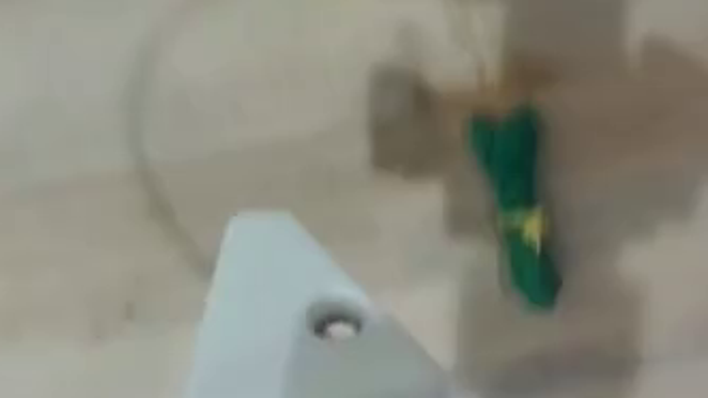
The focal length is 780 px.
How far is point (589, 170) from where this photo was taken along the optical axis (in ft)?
1.338

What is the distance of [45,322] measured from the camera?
17.88 inches

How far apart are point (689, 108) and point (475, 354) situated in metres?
0.176

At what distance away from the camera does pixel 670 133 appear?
40.0 cm

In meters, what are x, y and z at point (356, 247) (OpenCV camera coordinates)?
(0.002, 0.026, 0.428)

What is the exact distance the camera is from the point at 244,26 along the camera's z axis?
42.7 cm

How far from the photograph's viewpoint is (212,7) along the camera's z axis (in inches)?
16.89

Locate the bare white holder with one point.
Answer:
(294, 364)

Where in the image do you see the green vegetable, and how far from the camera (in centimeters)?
(514, 204), 40.7 centimeters

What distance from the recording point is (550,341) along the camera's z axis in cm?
42.0

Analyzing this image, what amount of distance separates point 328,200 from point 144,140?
105 millimetres

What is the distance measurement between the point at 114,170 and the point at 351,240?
0.135 m

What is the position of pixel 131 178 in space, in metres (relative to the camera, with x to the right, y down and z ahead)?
(-0.120, -0.012, 0.440)

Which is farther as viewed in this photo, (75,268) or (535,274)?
(75,268)

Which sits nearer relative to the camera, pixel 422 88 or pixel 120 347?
pixel 422 88

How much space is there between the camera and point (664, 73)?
1.303 feet

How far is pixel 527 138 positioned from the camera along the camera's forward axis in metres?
0.408

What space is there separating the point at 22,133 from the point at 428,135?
0.222 m
